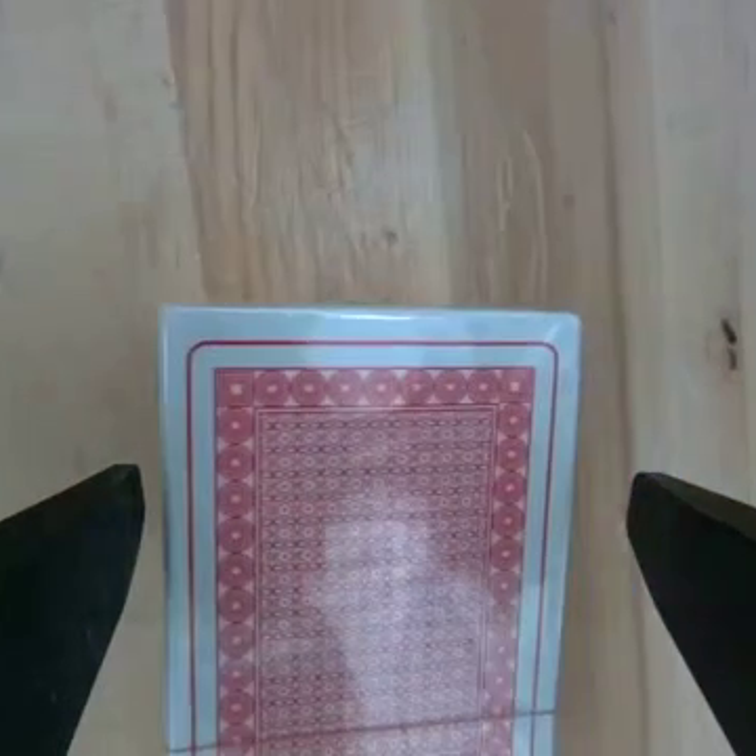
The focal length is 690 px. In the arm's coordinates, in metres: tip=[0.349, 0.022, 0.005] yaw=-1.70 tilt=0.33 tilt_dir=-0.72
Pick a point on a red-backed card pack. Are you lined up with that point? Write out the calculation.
Red-backed card pack: pixel (368, 534)
Where the gripper would land: (393, 496)
Offset right in the image ≈ -0.004 m
Offset up in the image ≈ -0.006 m
Image right, in the arm's axes = (cos(yaw), sin(yaw)) = (cos(-1.70), sin(-1.70)) = (-0.129, -0.992)
Image up, in the arm's axes = (-sin(yaw), cos(yaw)) = (0.992, -0.129)
Move = offset right × image right + offset up × image up = -0.004 × (-0.129, -0.992) + (-0.006) × (0.992, -0.129) = (-0.005, 0.005) m
Target = tip + move = (0.349, 0.022) + (-0.005, 0.005) = (0.344, 0.027) m
Length of the move = √((-0.005)² + 0.005²) = 0.007 m
Lined up (within 0.02 m)? 0.007 < 0.02, so yes
